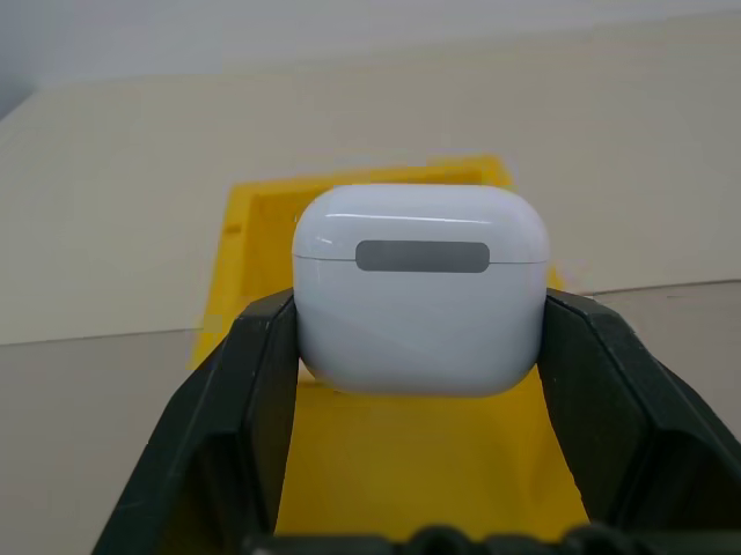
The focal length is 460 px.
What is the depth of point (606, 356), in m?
0.068
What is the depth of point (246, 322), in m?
0.080
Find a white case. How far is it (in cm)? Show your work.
Position in the image: (419, 289)
Endpoints: (294, 286), (545, 293)
Size in the image = √((545 − 294)² + (293 − 286)²) = 251 px
Actual size ≈ 4.8 cm
Depth = focal length × actual size ÷ size in the image = 460 × 4.8 ÷ 251 = 8.8 cm
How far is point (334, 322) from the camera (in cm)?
8.7
